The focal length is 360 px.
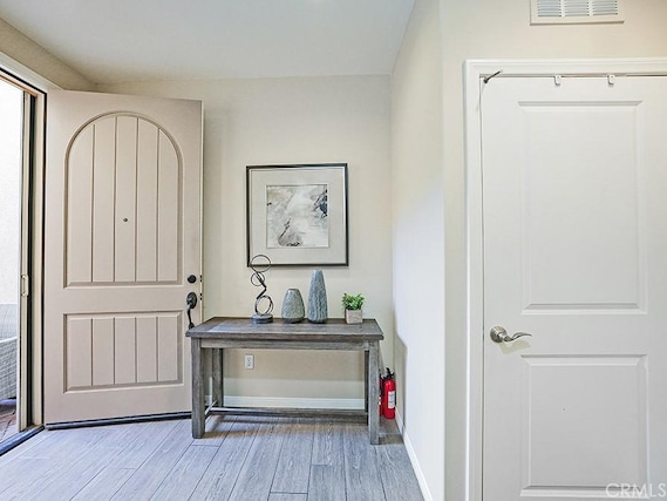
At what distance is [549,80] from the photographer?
1562mm

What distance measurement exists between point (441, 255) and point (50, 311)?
8.83ft

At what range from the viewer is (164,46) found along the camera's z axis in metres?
2.46

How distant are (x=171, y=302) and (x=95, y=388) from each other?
0.82 m

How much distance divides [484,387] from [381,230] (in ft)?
5.12

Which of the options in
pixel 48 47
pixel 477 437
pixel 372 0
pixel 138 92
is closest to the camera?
pixel 477 437

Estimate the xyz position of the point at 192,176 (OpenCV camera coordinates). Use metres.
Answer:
(-1.08, -0.56, 2.72)

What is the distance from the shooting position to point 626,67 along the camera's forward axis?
156 cm

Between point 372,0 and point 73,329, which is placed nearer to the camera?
point 372,0

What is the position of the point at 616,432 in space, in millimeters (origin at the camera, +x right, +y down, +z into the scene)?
(1194, 769, 1552)

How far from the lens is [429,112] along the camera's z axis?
1751 mm

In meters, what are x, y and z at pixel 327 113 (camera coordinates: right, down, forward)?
(-0.05, -1.10, 2.90)

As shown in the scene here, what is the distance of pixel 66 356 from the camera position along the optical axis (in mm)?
2546

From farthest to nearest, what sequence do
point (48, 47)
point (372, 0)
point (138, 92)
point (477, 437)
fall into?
point (138, 92) > point (48, 47) > point (372, 0) > point (477, 437)

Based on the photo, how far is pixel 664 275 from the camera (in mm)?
1555

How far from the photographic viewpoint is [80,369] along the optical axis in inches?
101

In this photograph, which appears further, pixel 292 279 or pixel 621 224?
pixel 292 279

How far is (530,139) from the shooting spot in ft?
5.11

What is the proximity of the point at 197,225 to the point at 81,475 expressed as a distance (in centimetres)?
168

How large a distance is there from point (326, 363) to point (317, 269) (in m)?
0.75

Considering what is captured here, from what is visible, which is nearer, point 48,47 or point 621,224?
point 621,224

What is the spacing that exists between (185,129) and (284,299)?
4.92ft

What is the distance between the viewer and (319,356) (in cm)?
287
